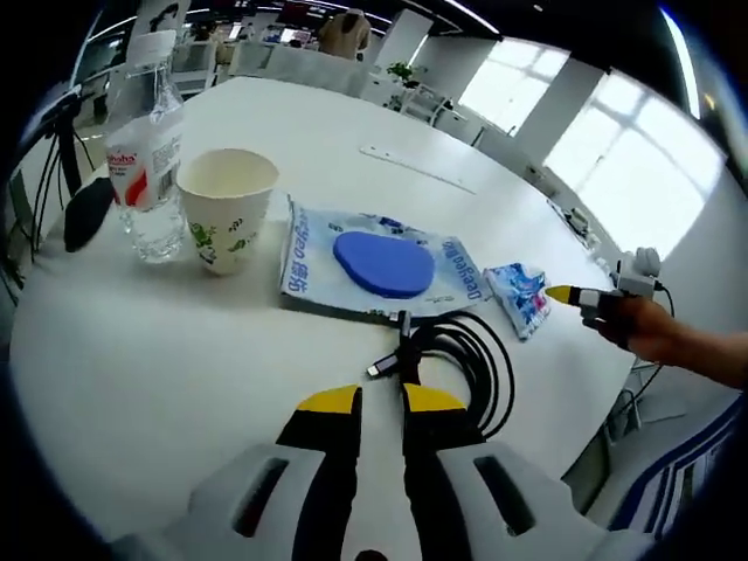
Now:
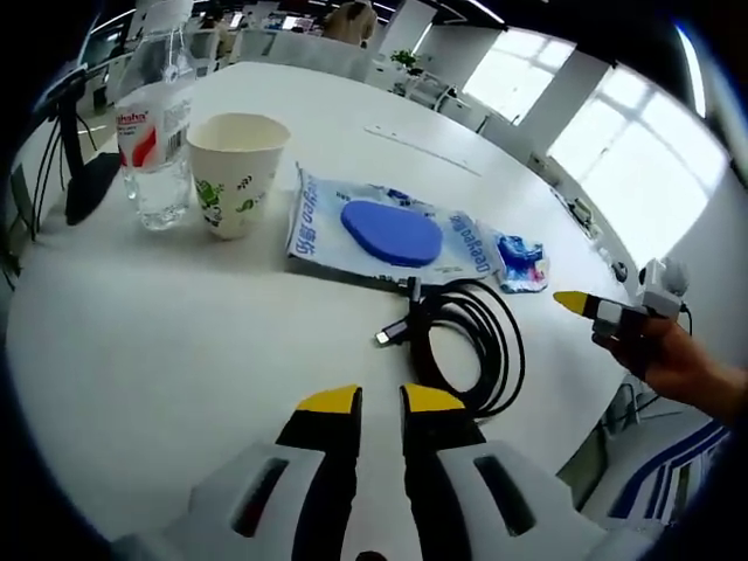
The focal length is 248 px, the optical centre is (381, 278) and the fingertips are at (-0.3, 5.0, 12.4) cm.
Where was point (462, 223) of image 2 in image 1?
[454, 250]
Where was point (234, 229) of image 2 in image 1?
[228, 266]
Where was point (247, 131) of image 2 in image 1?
[237, 171]
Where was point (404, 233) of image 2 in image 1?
[396, 263]
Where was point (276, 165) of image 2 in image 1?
[266, 206]
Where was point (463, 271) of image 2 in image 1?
[454, 300]
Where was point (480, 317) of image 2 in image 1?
[470, 344]
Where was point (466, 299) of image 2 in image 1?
[457, 330]
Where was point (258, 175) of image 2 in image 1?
[249, 217]
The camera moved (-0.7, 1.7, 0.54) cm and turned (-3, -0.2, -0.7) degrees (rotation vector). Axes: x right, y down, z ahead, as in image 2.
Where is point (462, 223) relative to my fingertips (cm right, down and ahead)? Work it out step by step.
Same point in image 1: (454, 250)
Lens distortion: too large to triangulate
Estimated depth: about 27.9 cm
Right of the camera: about 9.7 cm
Down from the camera: about -6.5 cm
Offset = (right, down, depth) - fingertips = (9.7, -6.5, 27.9) - (-0.3, 5.0, 12.4) = (10.0, -11.5, 15.5) cm
If I closed now, would that point be between the fingertips? no
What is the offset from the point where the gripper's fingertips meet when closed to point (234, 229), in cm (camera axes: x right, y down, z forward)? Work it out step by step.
Same point in image 1: (228, 266)
Lens distortion: too large to triangulate
Estimated depth: about 15.6 cm
Right of the camera: about -10.8 cm
Down from the camera: about -3.6 cm
Offset = (right, down, depth) - fingertips = (-10.8, -3.6, 15.6) - (-0.3, 5.0, 12.4) = (-10.5, -8.6, 3.2) cm
If I closed now, would that point be between the fingertips? no
